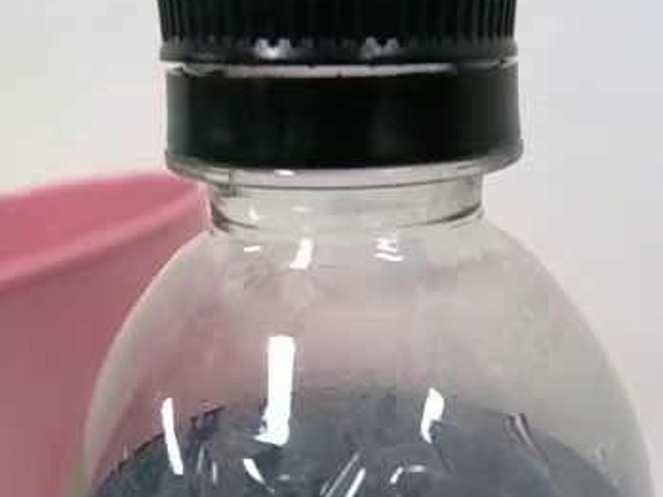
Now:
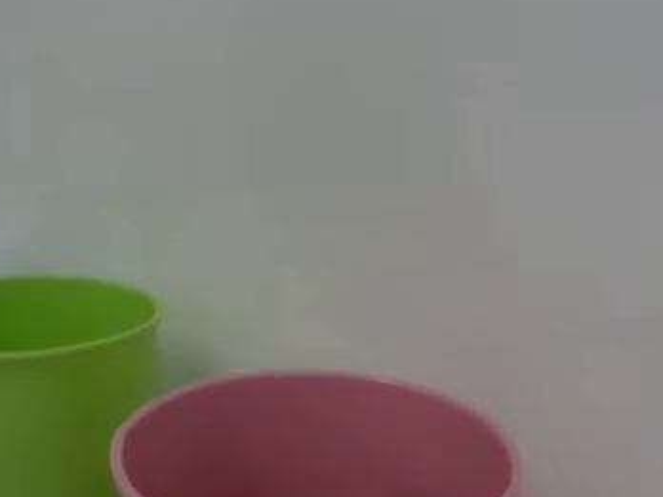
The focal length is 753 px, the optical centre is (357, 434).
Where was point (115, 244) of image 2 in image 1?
out of view
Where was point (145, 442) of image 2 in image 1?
out of view
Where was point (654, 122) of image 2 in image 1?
out of view
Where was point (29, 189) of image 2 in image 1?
out of view
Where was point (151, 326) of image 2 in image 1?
out of view
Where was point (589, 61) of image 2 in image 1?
out of view
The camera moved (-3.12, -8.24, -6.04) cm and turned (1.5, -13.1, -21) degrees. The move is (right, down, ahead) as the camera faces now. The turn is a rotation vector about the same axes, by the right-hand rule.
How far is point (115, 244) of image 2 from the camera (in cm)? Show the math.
Match in image 1: out of view, so can't triangulate
Estimated depth: about 54.5 cm
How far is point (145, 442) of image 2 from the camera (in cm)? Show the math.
Match in image 1: out of view, so can't triangulate
Estimated depth: about 31.8 cm
